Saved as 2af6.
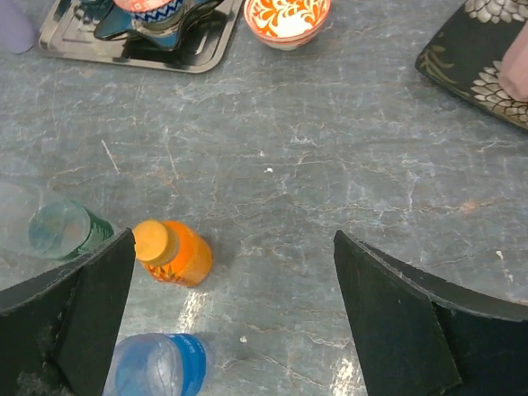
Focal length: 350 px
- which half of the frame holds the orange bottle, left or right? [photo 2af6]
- left
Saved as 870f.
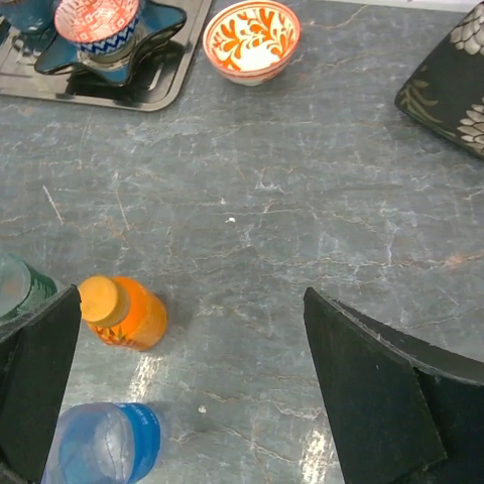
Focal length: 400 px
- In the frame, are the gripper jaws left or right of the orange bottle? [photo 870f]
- right
